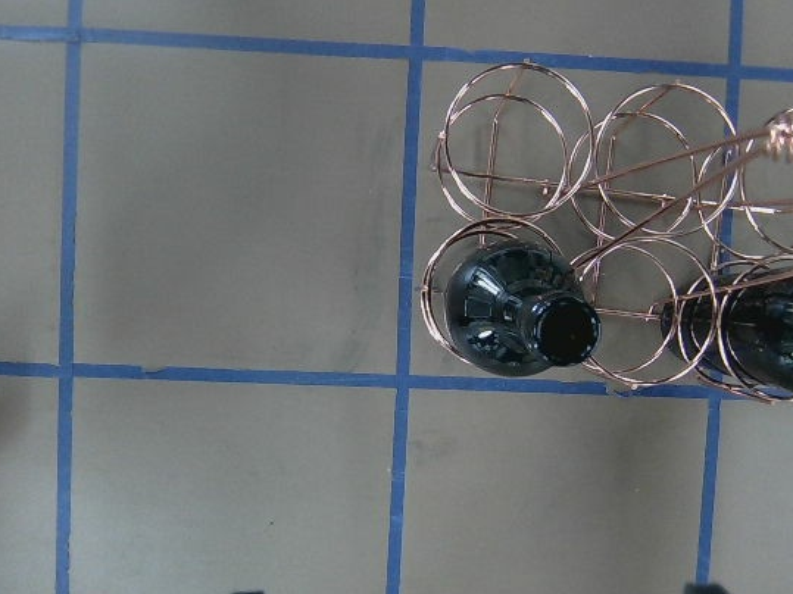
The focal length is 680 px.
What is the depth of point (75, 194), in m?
0.481
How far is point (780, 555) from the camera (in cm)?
52.4
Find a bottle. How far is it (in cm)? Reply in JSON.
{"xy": [520, 315], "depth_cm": 27.7}
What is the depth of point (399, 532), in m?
0.509
